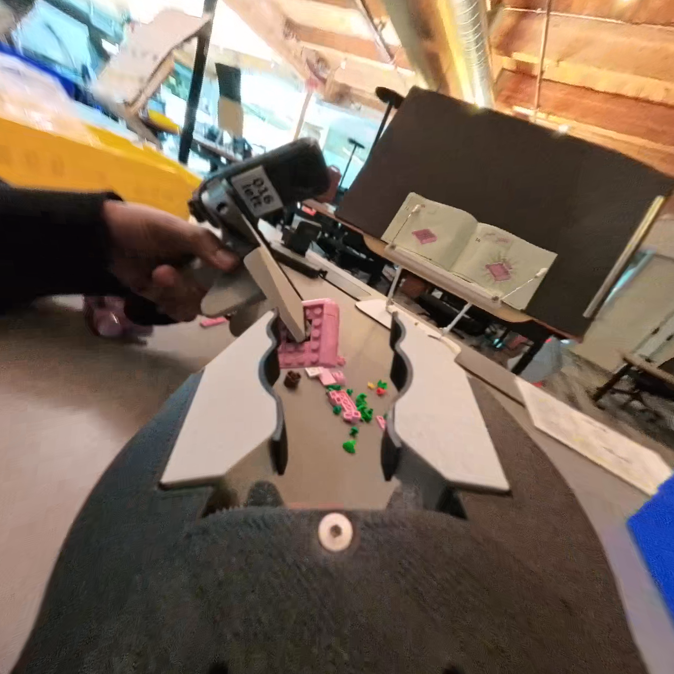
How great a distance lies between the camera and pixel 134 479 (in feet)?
0.202

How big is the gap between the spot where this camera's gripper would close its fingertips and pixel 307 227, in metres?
0.656

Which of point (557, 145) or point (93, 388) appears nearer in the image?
point (93, 388)

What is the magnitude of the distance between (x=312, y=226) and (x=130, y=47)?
1.040 m

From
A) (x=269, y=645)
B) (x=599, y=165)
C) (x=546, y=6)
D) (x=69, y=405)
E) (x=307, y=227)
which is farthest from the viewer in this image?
(x=546, y=6)

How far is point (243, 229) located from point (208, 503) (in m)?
0.162

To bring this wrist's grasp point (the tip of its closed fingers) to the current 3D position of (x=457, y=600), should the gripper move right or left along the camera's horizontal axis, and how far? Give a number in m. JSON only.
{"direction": "right", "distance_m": 0.018}

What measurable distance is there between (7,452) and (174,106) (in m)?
6.567

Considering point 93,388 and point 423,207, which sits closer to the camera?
point 93,388

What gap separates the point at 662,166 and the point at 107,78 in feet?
21.678

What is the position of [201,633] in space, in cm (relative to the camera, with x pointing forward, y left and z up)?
(3.9, 1.9, -4.1)

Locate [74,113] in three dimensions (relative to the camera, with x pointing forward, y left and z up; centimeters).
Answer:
(46.3, 43.0, 36.6)

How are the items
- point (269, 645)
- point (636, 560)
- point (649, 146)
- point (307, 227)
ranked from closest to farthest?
1. point (269, 645)
2. point (636, 560)
3. point (307, 227)
4. point (649, 146)

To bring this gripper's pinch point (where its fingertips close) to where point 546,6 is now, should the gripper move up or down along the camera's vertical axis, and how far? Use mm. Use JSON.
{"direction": "up", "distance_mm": 3205}

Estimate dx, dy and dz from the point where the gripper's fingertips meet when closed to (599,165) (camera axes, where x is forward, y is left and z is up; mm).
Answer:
(301, -421, 261)

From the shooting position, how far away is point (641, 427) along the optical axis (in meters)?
3.408

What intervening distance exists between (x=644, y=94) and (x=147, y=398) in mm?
5940

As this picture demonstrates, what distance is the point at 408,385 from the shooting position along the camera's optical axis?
0.289 ft

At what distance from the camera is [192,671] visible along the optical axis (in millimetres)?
37

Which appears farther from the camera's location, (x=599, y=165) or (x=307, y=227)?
(x=307, y=227)

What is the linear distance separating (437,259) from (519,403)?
296mm

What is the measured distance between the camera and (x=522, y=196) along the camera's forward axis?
1.556 ft

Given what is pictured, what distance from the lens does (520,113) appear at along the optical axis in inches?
168.71

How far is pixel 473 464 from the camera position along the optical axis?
0.065 m

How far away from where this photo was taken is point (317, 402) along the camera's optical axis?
0.931 ft

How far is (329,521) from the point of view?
0.170ft

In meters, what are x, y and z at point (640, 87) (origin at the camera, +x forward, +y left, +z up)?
(3.387, -3.634, 2.987)
